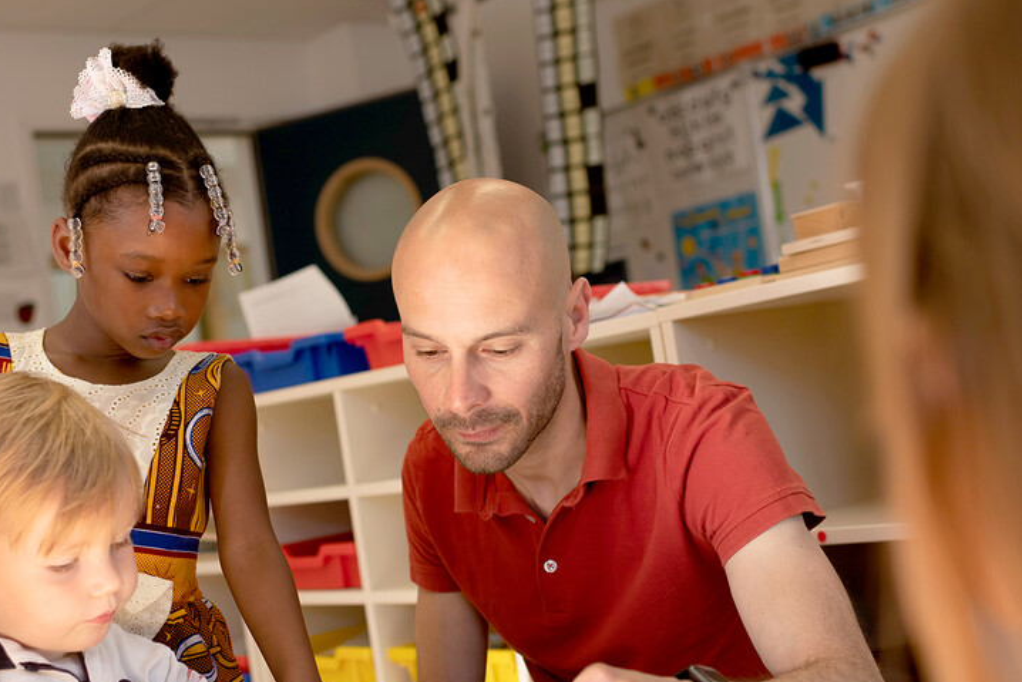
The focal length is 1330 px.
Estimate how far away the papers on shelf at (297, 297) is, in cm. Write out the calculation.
Endpoints: (249, 332), (342, 296)
True span ≈ 22.9 cm
Span in the image = √((342 - 249)² + (332 - 296)²) = 100 px
Distance = focal length · true span / span in the image = 1330 · 22.9 / 100 = 304.6 cm
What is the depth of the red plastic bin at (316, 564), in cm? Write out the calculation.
Endpoints: (291, 570), (357, 559)
True span ≈ 14.7 cm
Span in the image = √((357 - 291)² + (570 - 559)²) = 67 px
Distance = focal length · true span / span in the image = 1330 · 14.7 / 67 = 291.8 cm
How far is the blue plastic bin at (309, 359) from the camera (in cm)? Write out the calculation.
Endpoints: (246, 373), (363, 349)
True span ≈ 26.0 cm
Span in the image = √((363 - 246)² + (373 - 349)²) = 119 px
Distance = focal length · true span / span in the image = 1330 · 26.0 / 119 = 290.6 cm
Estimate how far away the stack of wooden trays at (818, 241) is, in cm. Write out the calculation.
Endpoints: (781, 246), (858, 246)
True span ≈ 11.7 cm
Span in the image = 858 - 781 = 77 px
Distance = focal length · true span / span in the image = 1330 · 11.7 / 77 = 202.1 cm
